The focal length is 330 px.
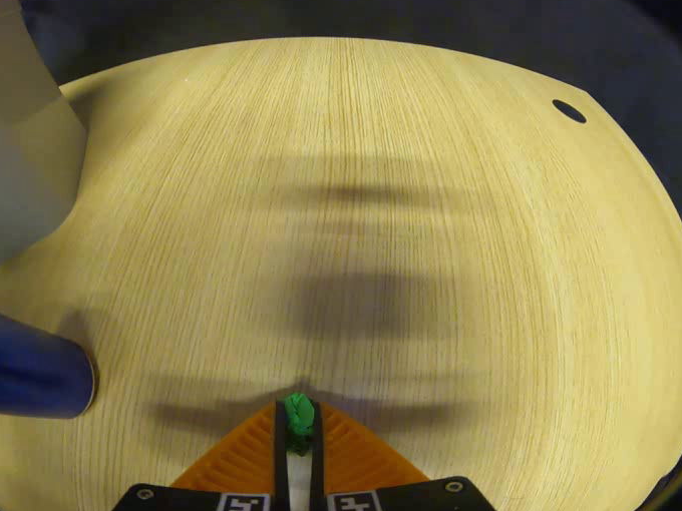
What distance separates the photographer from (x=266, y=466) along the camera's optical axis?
0.250 feet

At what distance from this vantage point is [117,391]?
0.450 ft

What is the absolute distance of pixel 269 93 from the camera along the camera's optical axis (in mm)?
259

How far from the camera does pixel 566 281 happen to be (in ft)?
0.603

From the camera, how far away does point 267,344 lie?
158 millimetres

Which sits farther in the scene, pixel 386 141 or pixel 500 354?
pixel 386 141

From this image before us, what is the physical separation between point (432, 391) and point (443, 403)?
10mm

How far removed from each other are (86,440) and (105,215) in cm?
18.0

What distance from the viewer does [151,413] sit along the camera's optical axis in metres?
0.134

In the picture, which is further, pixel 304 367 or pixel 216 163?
pixel 216 163

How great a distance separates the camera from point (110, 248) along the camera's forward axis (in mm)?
180

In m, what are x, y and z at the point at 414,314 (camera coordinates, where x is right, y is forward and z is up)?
(0.040, 0.169, -0.035)

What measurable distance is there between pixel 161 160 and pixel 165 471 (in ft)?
0.804

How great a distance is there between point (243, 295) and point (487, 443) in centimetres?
16.7

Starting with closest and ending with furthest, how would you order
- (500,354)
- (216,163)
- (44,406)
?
(44,406)
(500,354)
(216,163)

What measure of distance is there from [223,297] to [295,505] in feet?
0.429

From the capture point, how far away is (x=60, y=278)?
16.8 cm

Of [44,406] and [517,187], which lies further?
[517,187]

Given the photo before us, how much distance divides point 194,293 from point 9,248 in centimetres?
19.2

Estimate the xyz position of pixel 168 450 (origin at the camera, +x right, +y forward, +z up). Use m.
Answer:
(-0.086, 0.125, -0.117)

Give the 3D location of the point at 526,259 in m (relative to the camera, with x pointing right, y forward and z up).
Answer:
(0.122, 0.189, -0.001)

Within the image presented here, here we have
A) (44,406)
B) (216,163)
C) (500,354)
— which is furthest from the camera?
(216,163)

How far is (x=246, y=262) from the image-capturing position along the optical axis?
17.9 cm
